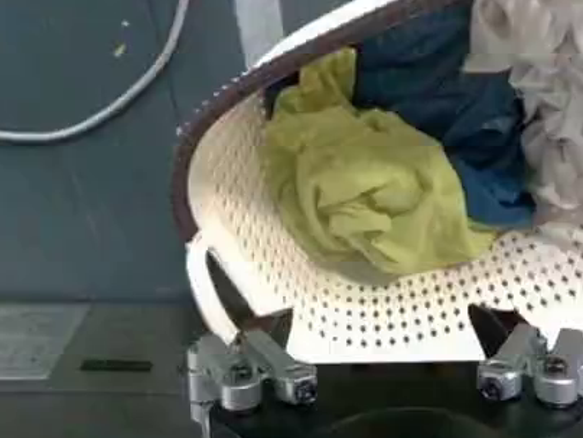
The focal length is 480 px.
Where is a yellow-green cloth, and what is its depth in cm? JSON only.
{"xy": [361, 181], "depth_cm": 43.0}
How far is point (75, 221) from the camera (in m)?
0.642
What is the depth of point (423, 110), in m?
0.462
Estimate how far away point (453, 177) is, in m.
0.451
